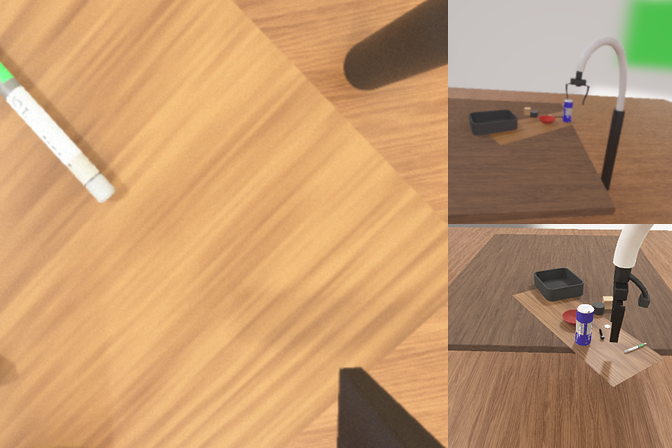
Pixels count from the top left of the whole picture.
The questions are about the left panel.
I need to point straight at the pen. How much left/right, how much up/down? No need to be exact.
left: 46 mm, up: 79 mm
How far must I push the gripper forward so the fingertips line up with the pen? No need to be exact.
84 mm
